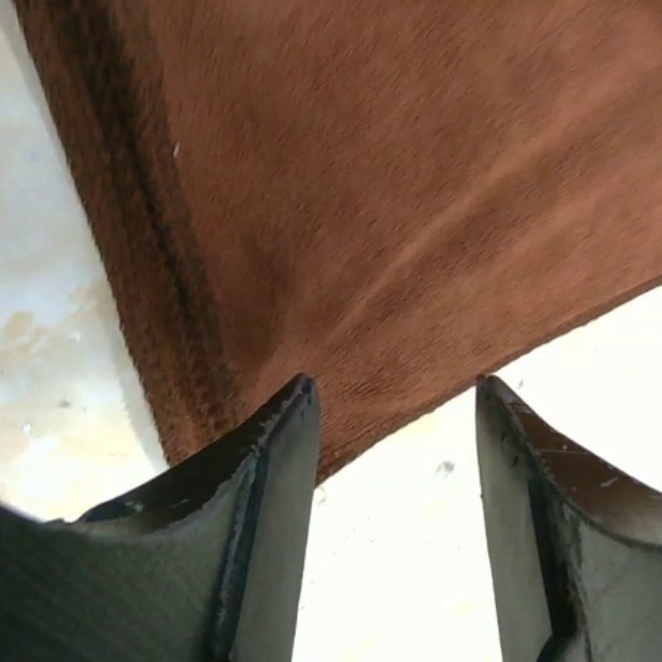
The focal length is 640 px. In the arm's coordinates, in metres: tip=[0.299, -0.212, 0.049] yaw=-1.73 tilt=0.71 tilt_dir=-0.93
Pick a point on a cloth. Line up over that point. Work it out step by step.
Cloth: at (409, 150)
Where the gripper would land: (327, 335)
Offset right in the picture ≈ 0.025 m
Offset up in the picture ≈ 0.050 m
Picture right, in the arm's axes = (cos(yaw), sin(yaw)) = (cos(-1.73), sin(-1.73)) = (-0.159, -0.987)
Picture up, in the arm's axes = (-sin(yaw), cos(yaw)) = (0.987, -0.159)
Move = offset right * picture right + offset up * picture up = 0.025 * (-0.159, -0.987) + 0.050 * (0.987, -0.159) = (0.045, -0.033) m
Target = tip + move = (0.299, -0.212) + (0.045, -0.033) = (0.344, -0.245) m
Length of the move = sqrt(0.045^2 + (-0.033)^2) = 0.056 m
Lined up to begin with (within 0.02 m)? 0.056 >= 0.02, so no
